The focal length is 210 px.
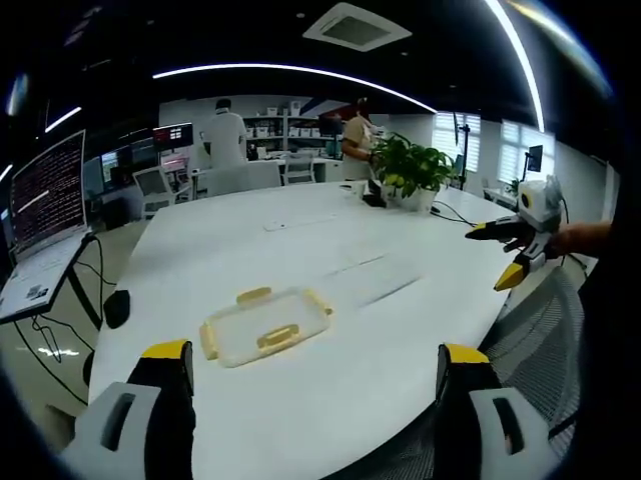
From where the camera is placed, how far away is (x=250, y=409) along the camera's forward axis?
17.9 cm

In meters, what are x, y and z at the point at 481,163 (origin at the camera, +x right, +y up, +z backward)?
(4.136, 2.104, -3.808)

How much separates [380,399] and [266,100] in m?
6.600

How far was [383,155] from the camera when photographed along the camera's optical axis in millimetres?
836

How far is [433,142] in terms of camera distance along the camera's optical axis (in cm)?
502.2

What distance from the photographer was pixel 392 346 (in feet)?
0.870

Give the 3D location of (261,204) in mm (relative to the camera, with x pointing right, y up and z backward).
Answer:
(-233, 182, -871)

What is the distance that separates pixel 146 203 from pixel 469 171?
6.470 m

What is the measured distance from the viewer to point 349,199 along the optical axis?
963 millimetres

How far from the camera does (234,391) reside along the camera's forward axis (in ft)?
0.646

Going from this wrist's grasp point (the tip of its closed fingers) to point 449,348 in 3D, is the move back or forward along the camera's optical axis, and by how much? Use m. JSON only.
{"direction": "back", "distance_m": 0.037}

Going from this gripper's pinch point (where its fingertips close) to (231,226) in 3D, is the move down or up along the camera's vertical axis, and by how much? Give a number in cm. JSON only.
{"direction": "up", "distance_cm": 11.7}

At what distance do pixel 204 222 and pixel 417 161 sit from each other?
0.840 m

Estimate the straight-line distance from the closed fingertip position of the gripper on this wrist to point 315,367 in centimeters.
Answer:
15.4

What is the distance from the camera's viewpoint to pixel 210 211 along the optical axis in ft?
2.599

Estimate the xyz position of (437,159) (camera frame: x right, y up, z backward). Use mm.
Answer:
(480, 349, -692)

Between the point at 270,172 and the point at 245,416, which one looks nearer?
the point at 245,416

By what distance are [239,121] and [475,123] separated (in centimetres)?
555.0

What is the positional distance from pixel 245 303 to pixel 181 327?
0.121 metres

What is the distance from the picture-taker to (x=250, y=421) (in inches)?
6.48

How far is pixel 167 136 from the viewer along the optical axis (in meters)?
2.314

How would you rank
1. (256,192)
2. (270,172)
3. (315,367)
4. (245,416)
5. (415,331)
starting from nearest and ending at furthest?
(245,416)
(315,367)
(415,331)
(256,192)
(270,172)

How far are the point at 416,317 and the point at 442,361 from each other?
257 millimetres

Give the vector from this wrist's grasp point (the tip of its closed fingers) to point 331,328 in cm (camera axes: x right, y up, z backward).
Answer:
(2.4, -7.1, -17.5)

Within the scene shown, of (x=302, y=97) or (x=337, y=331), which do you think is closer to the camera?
(x=337, y=331)

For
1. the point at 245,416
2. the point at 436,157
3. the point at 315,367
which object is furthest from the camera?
the point at 436,157

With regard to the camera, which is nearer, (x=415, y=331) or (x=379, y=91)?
(x=415, y=331)
